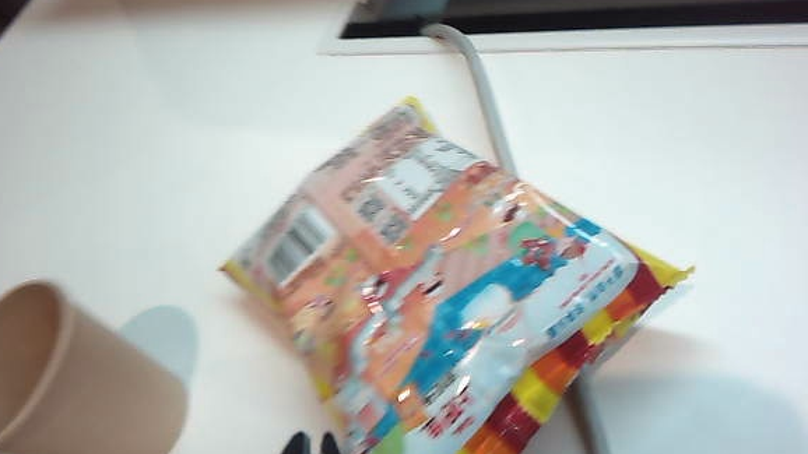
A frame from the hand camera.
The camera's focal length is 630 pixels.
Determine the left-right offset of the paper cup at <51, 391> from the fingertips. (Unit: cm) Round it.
Left by 12cm.

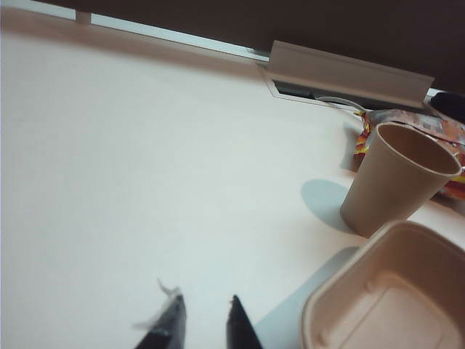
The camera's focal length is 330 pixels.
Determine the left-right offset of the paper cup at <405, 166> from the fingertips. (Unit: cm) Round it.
Right by 15cm.

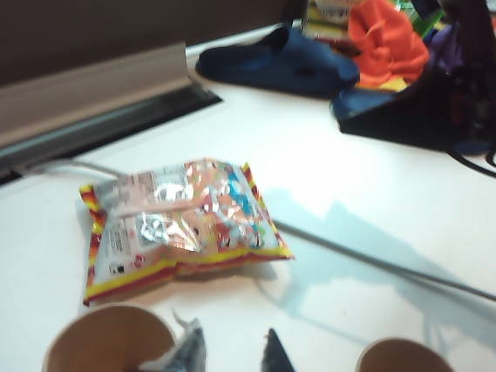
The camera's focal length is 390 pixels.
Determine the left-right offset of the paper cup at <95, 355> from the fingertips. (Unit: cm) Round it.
Left by 12cm.

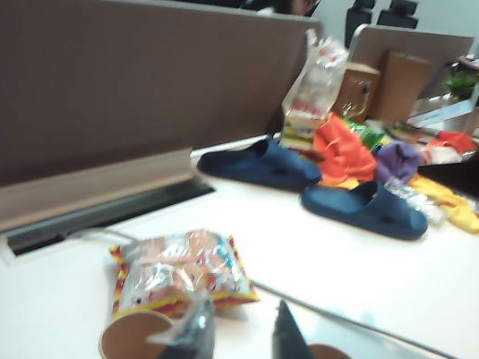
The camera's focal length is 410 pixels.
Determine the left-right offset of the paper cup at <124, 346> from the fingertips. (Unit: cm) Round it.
Left by 16cm.

